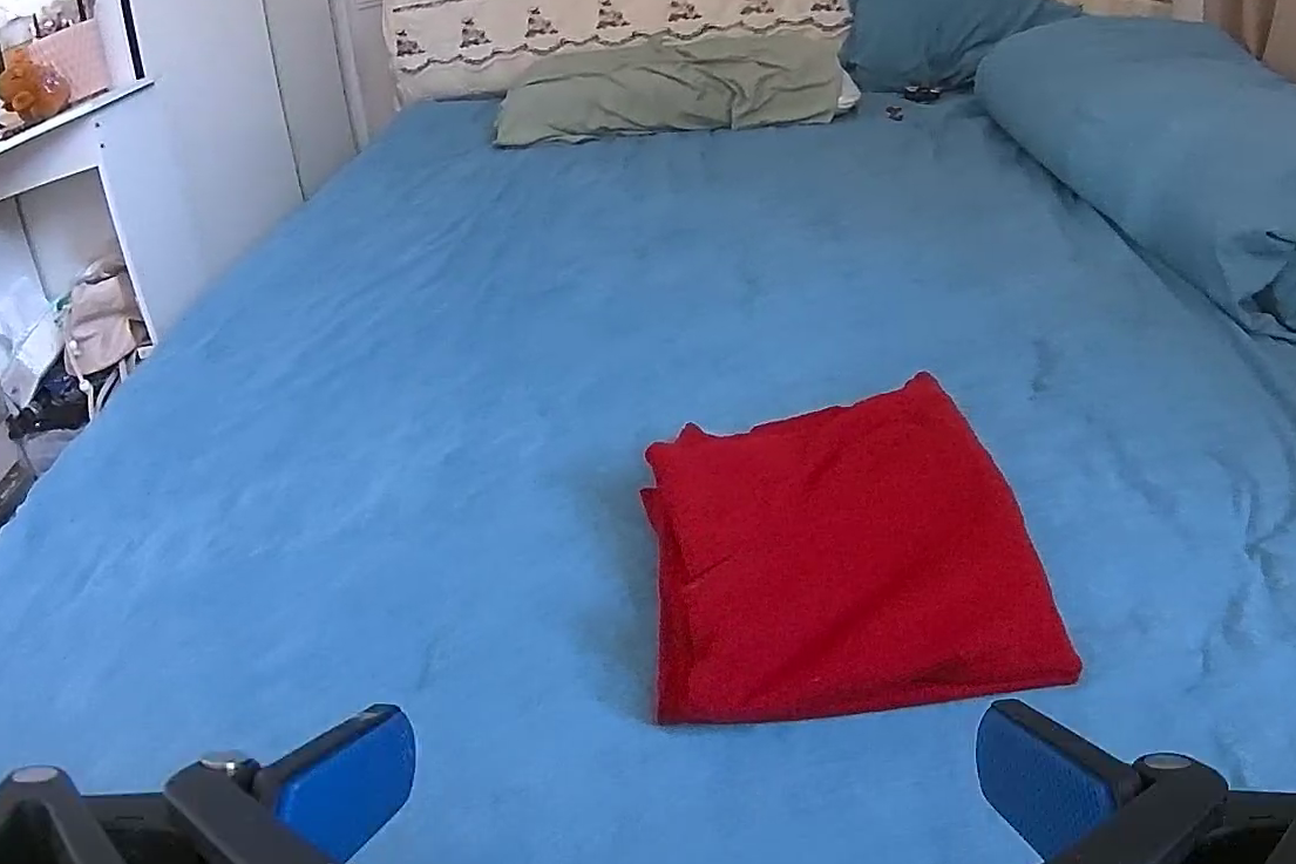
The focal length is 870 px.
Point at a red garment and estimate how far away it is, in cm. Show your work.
Location: (850, 548)
Edge pixels: (657, 576), (1024, 524)
Size in pixels = √((1024 − 657)² + (576 − 524)²) = 371 px
True size ≈ 22.9 cm
Distance from the camera = focal length × true size / size in pixels = 870 × 22.9 / 371 = 53.7 cm
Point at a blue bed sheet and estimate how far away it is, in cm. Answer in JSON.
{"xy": [425, 401], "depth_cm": 71.3}
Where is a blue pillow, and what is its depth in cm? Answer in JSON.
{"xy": [927, 11], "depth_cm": 150.0}
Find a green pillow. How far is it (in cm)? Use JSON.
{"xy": [670, 96], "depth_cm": 140.1}
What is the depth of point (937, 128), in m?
1.33
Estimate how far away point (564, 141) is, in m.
1.40
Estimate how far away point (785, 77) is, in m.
1.40
